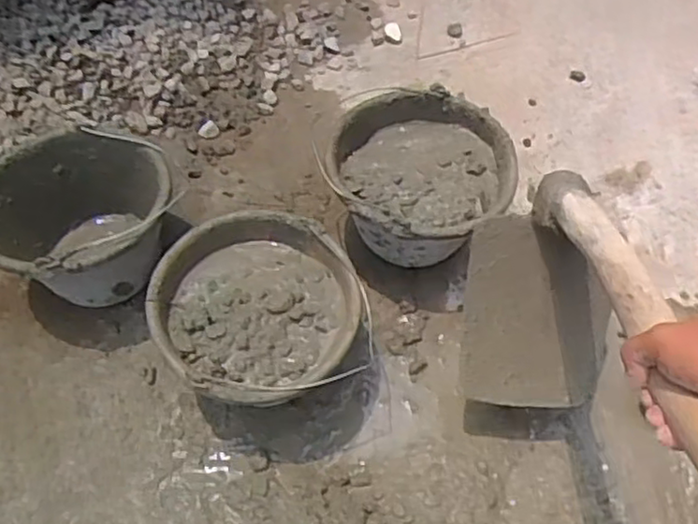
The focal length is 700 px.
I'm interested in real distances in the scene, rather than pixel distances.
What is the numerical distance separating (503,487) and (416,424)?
0.13 metres

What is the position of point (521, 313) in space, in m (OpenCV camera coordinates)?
(0.200, 0.060, 0.806)

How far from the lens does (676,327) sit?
448mm

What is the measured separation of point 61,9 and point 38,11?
4.0 cm

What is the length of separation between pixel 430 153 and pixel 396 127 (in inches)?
2.49

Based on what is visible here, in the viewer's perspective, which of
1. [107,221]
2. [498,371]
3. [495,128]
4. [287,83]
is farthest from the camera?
[287,83]

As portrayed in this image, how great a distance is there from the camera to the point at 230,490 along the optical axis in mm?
857

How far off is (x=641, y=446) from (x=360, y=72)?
29.05 inches

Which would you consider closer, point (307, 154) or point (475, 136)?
point (475, 136)

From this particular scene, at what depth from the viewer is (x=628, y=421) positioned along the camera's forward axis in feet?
2.99

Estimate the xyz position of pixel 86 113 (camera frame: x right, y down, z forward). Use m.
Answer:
(-0.452, -0.256, 1.200)

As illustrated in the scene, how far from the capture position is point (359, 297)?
81.9 centimetres

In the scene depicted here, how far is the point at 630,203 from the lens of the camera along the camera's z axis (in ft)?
3.61

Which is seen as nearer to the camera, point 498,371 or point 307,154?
point 498,371

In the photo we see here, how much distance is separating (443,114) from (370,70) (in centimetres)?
28.1

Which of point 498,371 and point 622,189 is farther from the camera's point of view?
point 622,189

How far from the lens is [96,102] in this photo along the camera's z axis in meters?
1.21

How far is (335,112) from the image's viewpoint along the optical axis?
1.17 metres

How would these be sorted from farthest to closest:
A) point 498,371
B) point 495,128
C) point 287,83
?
1. point 287,83
2. point 495,128
3. point 498,371

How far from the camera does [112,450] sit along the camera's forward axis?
2.910 ft

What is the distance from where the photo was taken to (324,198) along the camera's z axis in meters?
1.08

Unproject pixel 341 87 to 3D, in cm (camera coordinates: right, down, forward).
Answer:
(-1.2, -30.2, 120.4)

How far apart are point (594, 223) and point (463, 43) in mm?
705
